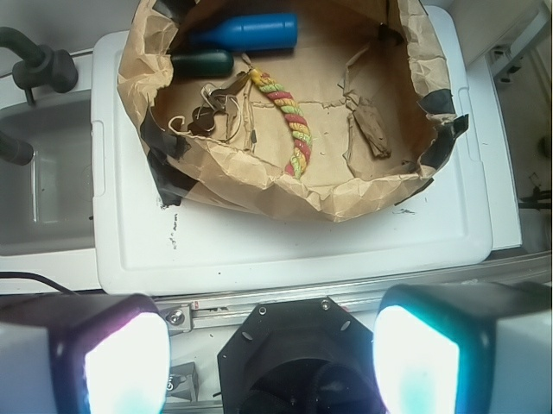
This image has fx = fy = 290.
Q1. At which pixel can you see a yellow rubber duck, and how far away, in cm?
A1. Can't see any yellow rubber duck

